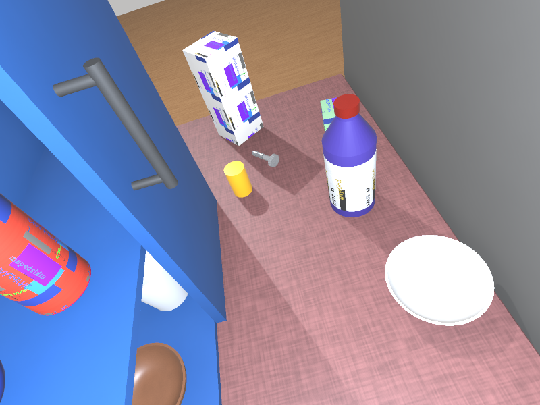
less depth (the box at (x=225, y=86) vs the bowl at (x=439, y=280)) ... bowl
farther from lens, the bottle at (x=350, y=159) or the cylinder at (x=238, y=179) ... cylinder
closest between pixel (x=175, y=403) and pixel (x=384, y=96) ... pixel (x=175, y=403)
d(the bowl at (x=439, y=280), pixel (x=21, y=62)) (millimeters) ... 454
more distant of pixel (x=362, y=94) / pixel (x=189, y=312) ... pixel (x=362, y=94)
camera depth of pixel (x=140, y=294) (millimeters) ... 278
